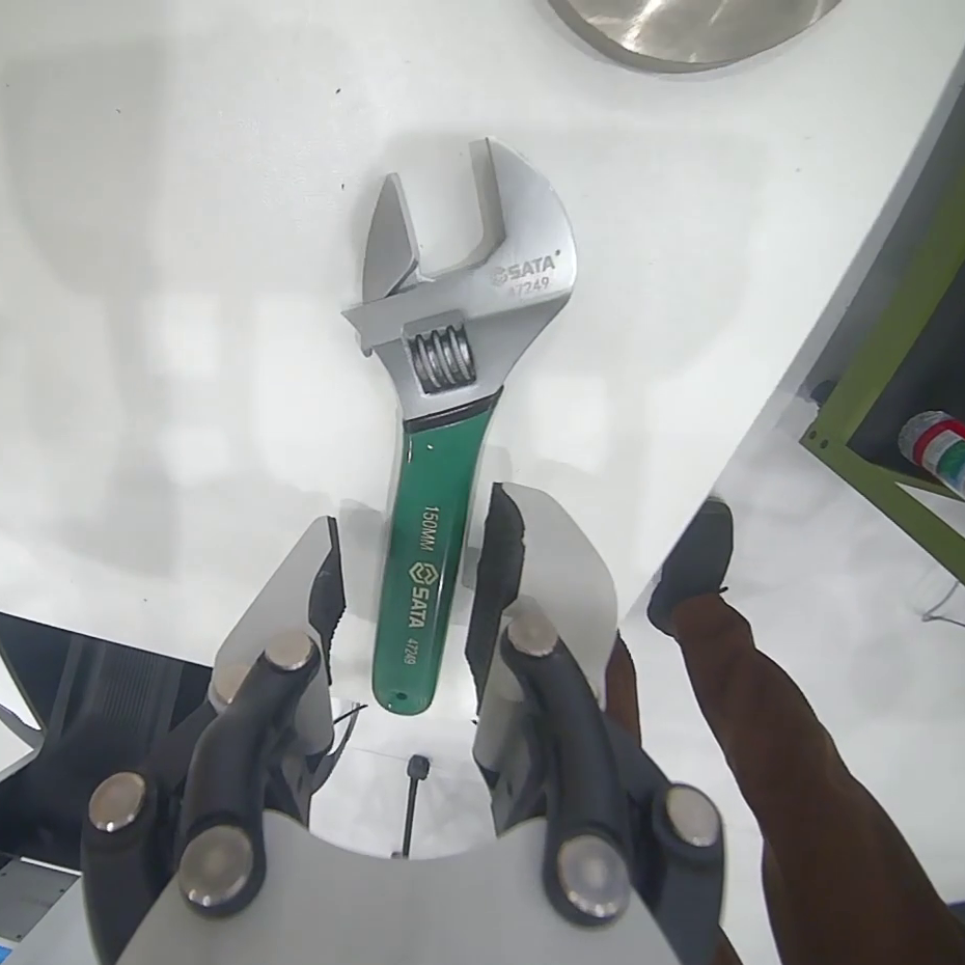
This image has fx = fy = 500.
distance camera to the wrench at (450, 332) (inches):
3.8
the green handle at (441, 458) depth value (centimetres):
11.1
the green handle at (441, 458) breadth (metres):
0.018
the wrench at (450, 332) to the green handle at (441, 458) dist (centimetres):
2.7
